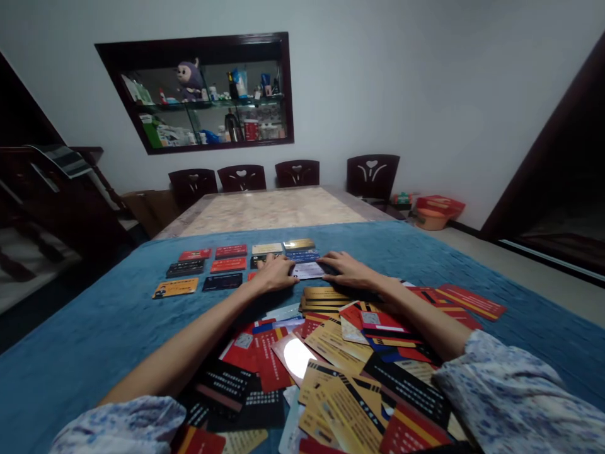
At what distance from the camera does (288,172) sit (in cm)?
185.5

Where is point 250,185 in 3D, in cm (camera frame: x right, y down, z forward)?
(-49.3, -51.9, 181.8)

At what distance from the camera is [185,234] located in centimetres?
71.6

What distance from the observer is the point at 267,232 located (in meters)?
0.684

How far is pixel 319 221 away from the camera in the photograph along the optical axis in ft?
2.572

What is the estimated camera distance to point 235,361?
0.267 meters

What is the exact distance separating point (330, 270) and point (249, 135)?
1752 mm

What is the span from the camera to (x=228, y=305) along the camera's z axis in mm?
281

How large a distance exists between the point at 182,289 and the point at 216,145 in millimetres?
1874

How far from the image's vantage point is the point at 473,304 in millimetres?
390

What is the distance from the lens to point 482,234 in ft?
6.783

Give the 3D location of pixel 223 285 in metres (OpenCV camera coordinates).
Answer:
(-0.174, 0.173, 0.417)

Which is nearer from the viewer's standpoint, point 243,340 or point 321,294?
point 243,340

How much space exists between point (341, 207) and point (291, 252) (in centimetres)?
51.4

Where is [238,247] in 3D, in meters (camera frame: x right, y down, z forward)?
(-0.186, 0.080, 0.557)

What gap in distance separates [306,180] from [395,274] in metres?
1.586

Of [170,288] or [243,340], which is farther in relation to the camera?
[170,288]

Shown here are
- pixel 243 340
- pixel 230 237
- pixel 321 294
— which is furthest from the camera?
pixel 230 237

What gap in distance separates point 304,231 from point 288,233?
5.7cm

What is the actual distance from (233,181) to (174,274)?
5.027ft

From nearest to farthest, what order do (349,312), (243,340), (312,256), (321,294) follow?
1. (243,340)
2. (349,312)
3. (321,294)
4. (312,256)

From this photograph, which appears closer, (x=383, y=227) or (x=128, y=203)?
(x=383, y=227)

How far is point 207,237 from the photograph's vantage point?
662mm
